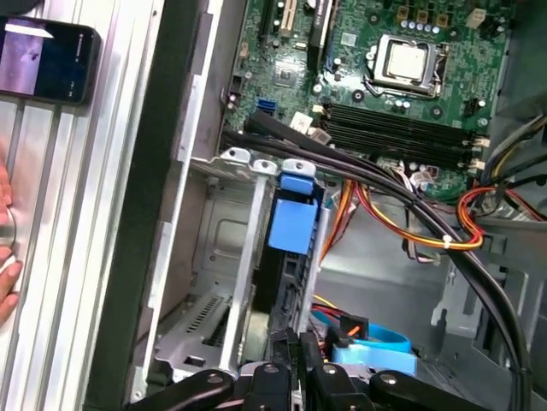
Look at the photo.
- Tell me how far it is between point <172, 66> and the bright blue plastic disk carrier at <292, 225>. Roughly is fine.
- roughly 10 cm
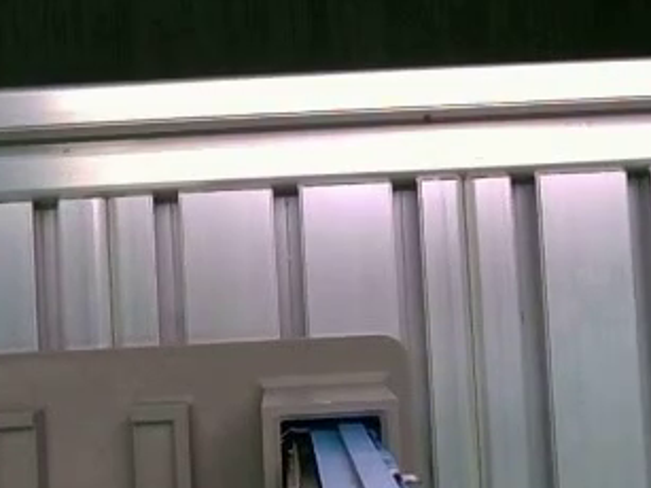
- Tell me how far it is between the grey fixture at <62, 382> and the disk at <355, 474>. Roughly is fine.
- roughly 12 cm
